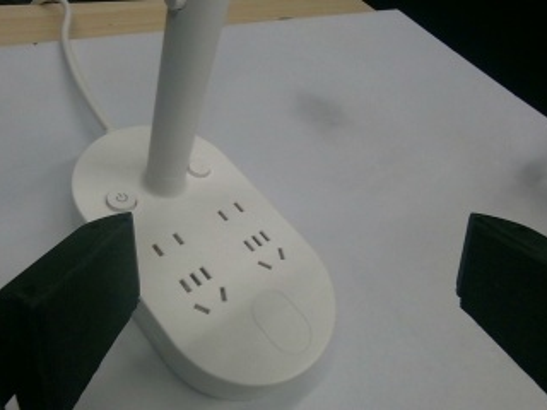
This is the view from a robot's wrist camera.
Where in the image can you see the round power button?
(122, 200)
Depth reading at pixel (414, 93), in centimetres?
47.3
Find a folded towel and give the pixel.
No folded towel in this image.
